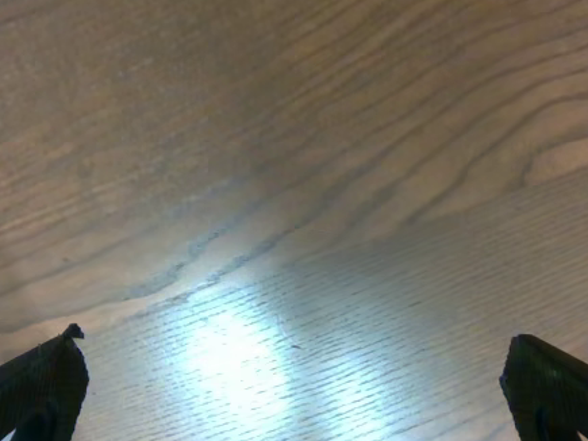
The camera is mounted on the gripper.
Q: Is the surface at [175, 380] more remote from the camera than the surface at [72, 92]?
A: Yes
Q: How far off is the surface at [383, 357] from whoever took this picture? Reply in plain English.
A: The distance between the camera and the surface at [383, 357] comes out to 0.298 m.
Q: distance camera the surface at [229, 238]
Reply in plain English.
A: In camera coordinates, the surface at [229, 238] has a depth of 0.275 m.
Q: How much is the distance from the surface at [383, 357] to the surface at [439, 30]? Reply in plain English.
A: Measured point to point, the surface at [383, 357] and the surface at [439, 30] are 0.208 m apart.
Q: What depth does the camera see the surface at [439, 30] at? Reply in plain English.
A: The surface at [439, 30] has a depth from the camera of 0.243 m.
